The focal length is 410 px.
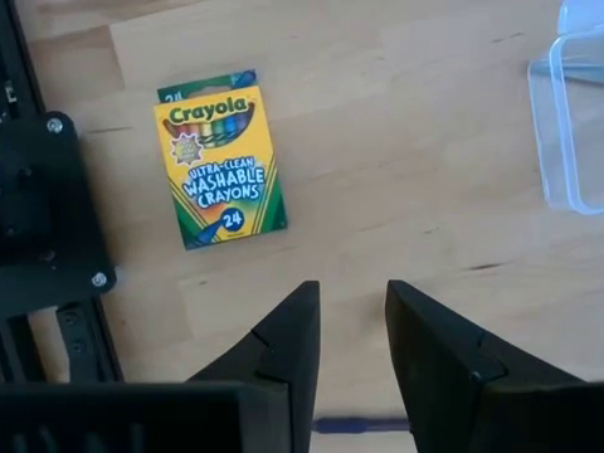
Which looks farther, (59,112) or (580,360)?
(580,360)

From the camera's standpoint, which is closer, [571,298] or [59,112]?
[59,112]

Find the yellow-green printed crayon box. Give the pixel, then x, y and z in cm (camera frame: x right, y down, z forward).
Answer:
[218, 156], at (-5.6, -4.7, 27.7)

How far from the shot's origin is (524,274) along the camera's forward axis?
1.027 ft

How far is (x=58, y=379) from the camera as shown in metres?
0.31

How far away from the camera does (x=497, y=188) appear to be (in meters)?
0.31

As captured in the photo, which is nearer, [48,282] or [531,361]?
[531,361]

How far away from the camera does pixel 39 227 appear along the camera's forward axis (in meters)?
0.25

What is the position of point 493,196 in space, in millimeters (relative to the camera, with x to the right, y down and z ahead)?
(148, -23, 310)

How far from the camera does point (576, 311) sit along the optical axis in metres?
0.32

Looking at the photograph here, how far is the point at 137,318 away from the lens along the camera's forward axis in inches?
12.25

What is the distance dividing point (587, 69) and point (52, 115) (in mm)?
391

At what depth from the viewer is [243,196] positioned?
279 mm

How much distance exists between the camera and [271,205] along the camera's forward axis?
0.28 m

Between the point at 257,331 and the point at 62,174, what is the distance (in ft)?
0.85

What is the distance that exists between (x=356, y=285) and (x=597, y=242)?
0.19m

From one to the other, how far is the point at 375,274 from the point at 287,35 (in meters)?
0.19

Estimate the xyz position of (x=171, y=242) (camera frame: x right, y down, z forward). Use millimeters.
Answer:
(-98, 12, 308)
